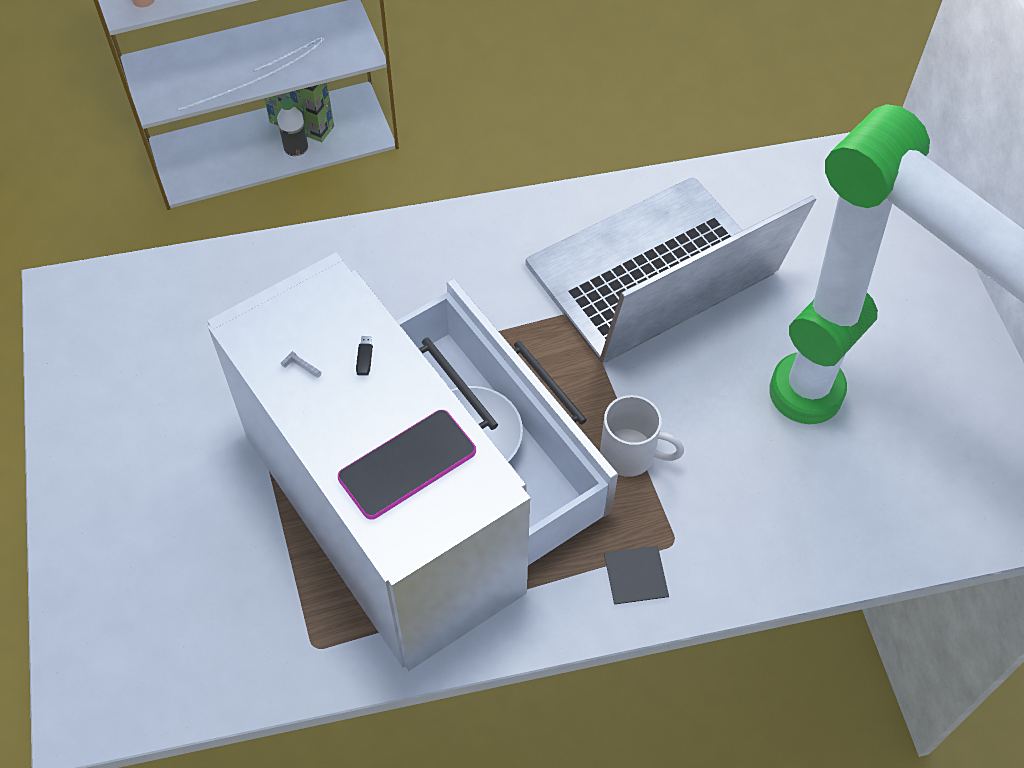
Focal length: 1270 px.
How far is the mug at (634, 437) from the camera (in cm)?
165.8
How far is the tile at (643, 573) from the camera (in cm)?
162.3
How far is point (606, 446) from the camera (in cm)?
166.1
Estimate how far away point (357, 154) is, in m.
3.228
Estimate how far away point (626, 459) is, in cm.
165.3
